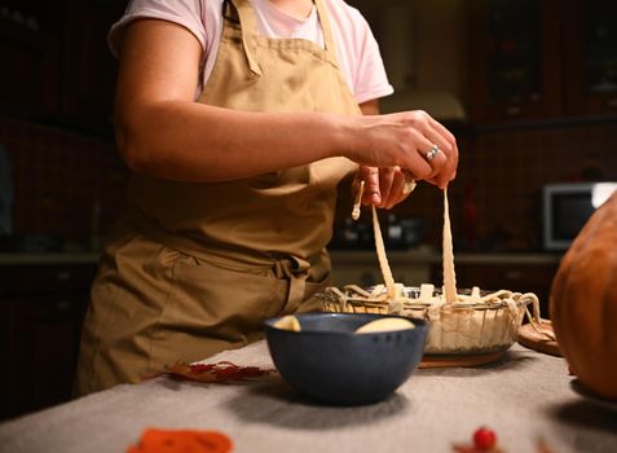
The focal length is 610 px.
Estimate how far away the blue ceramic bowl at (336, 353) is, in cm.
48.5
